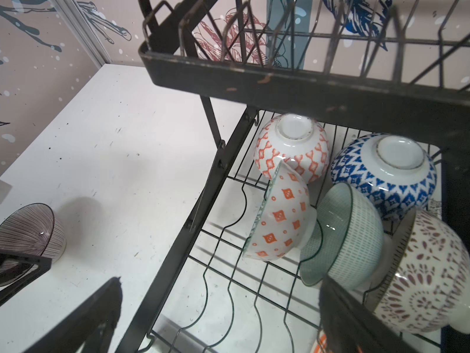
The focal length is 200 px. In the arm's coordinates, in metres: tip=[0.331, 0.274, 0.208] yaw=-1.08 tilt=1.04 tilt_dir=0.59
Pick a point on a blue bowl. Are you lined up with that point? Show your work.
Blue bowl: pixel (383, 171)
Going straight down, the gripper lands at: (246, 302)
Gap right in the image ≈ 0.168 m
Gap up in the image ≈ 0.119 m
Image right, in the arm's axes = (cos(yaw), sin(yaw)) = (cos(-1.08), sin(-1.08)) = (0.471, -0.882)
Image up, in the arm's axes = (-sin(yaw), cos(yaw)) = (0.882, 0.471)
Move = gap right · image right + gap up · image up = 0.168 · (0.471, -0.882) + 0.119 · (0.882, 0.471) = (0.184, -0.092) m
New position = tip + move = (0.331, 0.274) + (0.184, -0.092) = (0.515, 0.182) m
Distance to move = √(0.184² + (-0.092)²) = 0.206 m
Lined up (within 0.02 m)? 0.206 ≥ 0.02, so no
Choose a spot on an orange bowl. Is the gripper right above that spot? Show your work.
Orange bowl: pixel (291, 146)
Going straight down, the gripper lands at: (246, 302)
Gap right in the image ≈ 0.074 m
Gap up in the image ≈ 0.164 m
Image right, in the arm's axes = (cos(yaw), sin(yaw)) = (cos(-1.08), sin(-1.08)) = (0.471, -0.882)
Image up, in the arm's axes = (-sin(yaw), cos(yaw)) = (0.882, 0.471)
Move = gap right · image right + gap up · image up = 0.074 · (0.471, -0.882) + 0.164 · (0.882, 0.471) = (0.180, 0.012) m
New position = tip + move = (0.331, 0.274) + (0.180, 0.012) = (0.511, 0.286) m
Distance to move = √(0.180² + 0.012²) = 0.180 m
Lined up (within 0.02 m)? 0.180 ≥ 0.02, so no
